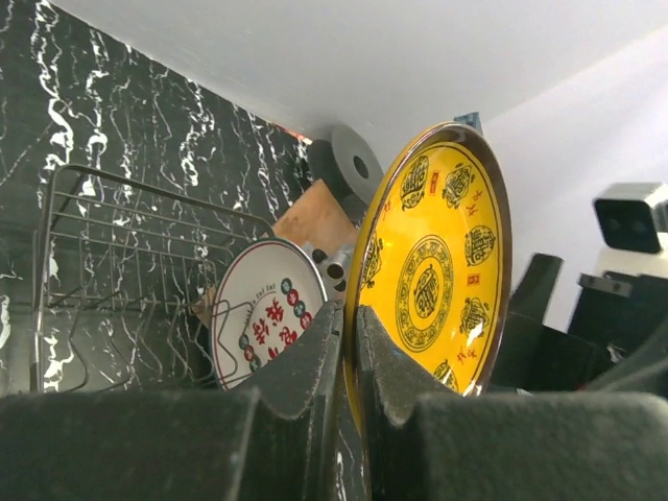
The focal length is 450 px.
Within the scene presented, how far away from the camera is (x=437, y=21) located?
732mm

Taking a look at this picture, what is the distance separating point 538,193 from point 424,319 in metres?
0.79

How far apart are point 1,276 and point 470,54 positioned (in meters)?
0.78

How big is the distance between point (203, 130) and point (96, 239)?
276 mm

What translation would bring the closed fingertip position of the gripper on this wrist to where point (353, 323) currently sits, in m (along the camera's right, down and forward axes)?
(0.001, 0.002, -0.017)

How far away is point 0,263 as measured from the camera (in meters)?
0.42

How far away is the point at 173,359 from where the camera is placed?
515 millimetres

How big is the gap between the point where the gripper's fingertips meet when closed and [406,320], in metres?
0.06

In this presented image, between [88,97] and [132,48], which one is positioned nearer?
[88,97]

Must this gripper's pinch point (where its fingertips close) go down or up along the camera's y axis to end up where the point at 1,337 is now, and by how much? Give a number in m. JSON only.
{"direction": "down", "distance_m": 0.056}

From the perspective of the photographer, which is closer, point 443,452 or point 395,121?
point 443,452

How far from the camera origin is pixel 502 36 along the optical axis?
2.584ft

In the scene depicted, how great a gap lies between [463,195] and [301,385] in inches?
6.52

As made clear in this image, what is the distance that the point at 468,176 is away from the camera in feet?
0.71

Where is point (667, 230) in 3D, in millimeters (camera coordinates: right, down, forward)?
(206, -13, 266)

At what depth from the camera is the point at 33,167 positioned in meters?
0.47

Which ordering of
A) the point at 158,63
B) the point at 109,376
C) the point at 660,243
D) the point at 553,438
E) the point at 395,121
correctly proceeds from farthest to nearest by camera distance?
the point at 395,121 → the point at 158,63 → the point at 109,376 → the point at 660,243 → the point at 553,438

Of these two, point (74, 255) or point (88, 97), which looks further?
point (88, 97)

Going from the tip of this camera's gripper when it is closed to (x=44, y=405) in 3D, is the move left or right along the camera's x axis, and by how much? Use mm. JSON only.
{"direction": "left", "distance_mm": 26}

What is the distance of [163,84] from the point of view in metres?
0.68

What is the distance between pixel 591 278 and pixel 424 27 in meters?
0.58

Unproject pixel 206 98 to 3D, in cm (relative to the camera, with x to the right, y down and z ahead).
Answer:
(-20.7, -24.7, 74.4)

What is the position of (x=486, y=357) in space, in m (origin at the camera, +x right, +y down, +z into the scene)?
(0.085, 0.059, 0.244)

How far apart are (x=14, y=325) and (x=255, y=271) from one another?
0.752ft

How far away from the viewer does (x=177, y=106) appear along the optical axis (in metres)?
0.68

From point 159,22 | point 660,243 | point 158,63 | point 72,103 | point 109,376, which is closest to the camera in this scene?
point 660,243

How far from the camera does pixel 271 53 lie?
729 mm
